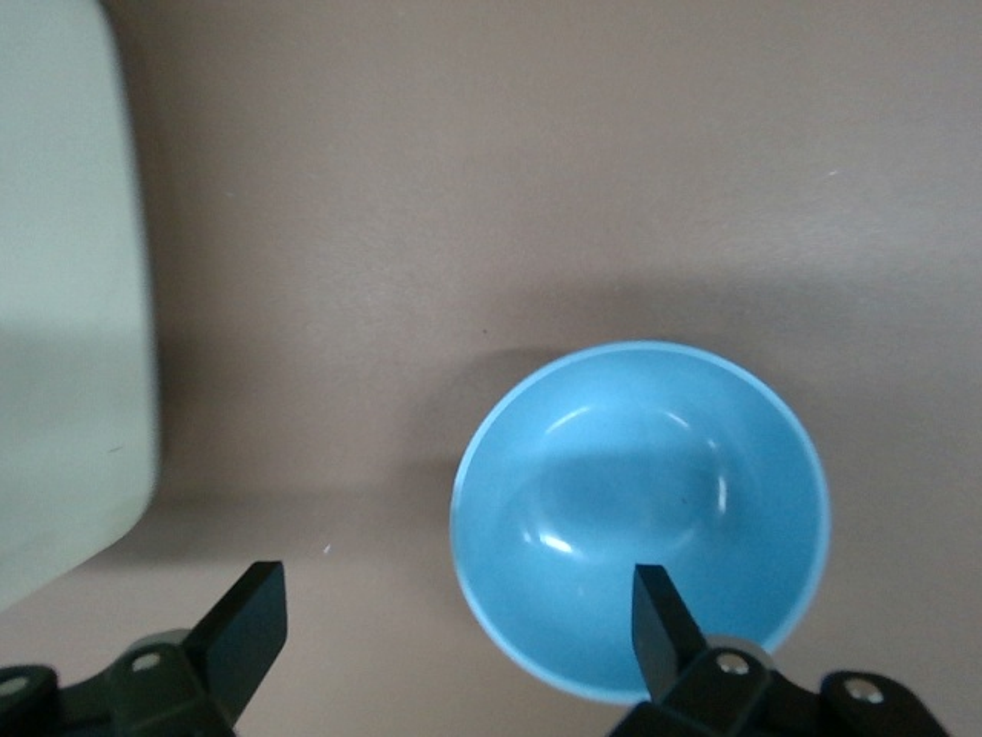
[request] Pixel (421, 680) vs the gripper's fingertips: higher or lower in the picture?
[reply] Lower
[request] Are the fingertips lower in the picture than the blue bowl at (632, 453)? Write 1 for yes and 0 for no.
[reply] 1
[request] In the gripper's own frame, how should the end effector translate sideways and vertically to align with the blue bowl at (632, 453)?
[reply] Right 6.8 cm, up 2.1 cm
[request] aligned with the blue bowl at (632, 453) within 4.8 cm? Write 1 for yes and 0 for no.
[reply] 0
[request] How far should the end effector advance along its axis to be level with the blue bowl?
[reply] Around 8.9 cm
